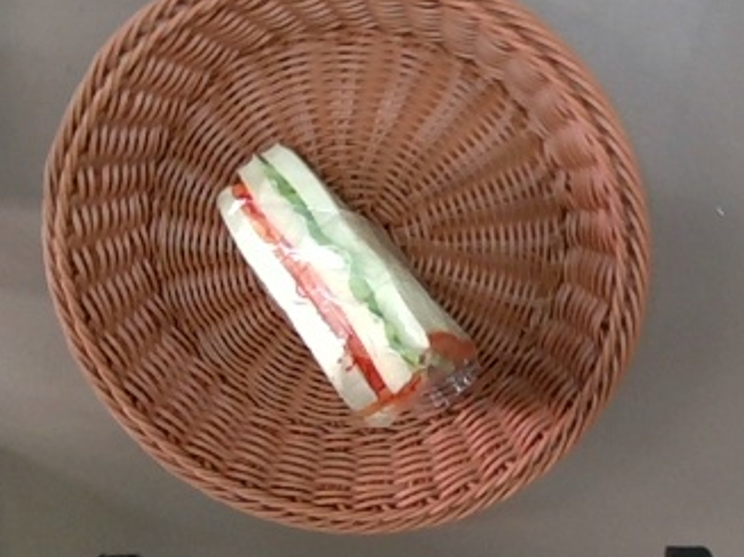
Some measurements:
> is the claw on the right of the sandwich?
Yes
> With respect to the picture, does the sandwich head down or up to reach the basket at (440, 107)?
Up
